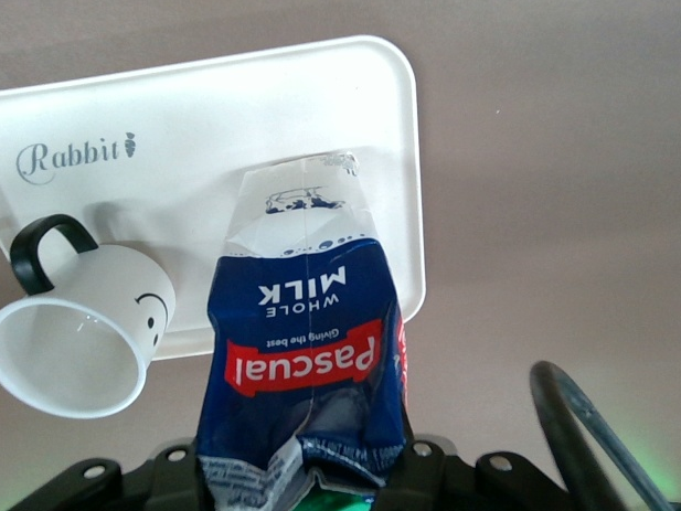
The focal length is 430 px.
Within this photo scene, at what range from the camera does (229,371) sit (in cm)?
12.8

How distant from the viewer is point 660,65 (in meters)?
0.28

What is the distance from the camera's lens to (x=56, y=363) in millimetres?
294

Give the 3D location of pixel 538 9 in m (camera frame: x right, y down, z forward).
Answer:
(0.123, -0.153, 0.264)

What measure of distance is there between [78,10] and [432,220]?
0.27 m

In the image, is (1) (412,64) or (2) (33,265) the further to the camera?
(1) (412,64)

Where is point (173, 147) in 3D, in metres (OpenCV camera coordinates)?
(-0.113, -0.074, 0.288)

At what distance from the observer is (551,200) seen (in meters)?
0.32

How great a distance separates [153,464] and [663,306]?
42.4 centimetres

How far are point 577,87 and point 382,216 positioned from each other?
0.16m

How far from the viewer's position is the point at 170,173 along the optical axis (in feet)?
0.97

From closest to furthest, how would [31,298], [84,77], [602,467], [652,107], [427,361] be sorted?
[602,467] → [31,298] → [84,77] → [652,107] → [427,361]

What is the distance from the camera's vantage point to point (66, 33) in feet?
0.84

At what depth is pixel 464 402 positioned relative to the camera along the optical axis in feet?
1.36

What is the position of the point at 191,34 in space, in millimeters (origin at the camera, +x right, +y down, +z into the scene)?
(-92, -136, 261)

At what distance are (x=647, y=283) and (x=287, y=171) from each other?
319 mm

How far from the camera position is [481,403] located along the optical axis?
0.42 metres

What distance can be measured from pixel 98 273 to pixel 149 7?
0.552 ft

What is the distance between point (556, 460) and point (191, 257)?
0.28 m

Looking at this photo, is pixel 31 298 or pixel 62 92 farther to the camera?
pixel 62 92

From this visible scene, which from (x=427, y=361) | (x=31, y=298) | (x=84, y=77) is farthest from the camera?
(x=427, y=361)

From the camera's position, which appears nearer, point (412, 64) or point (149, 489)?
point (149, 489)

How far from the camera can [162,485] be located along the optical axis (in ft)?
0.33
